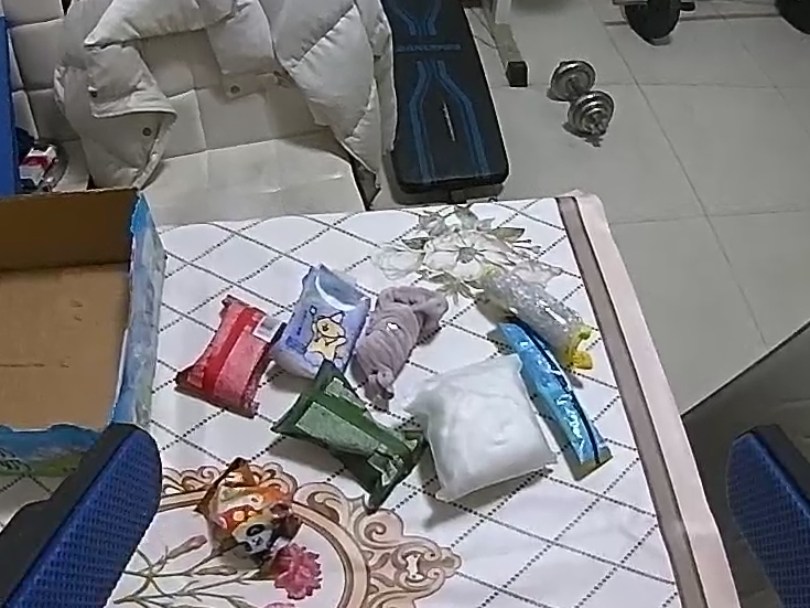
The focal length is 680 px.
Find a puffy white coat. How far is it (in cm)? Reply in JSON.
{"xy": [285, 4], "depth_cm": 104.6}
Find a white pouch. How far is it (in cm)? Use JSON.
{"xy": [482, 428], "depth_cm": 53.5}
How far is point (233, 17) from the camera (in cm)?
102.7
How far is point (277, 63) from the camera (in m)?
1.107
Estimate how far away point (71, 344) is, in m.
0.601
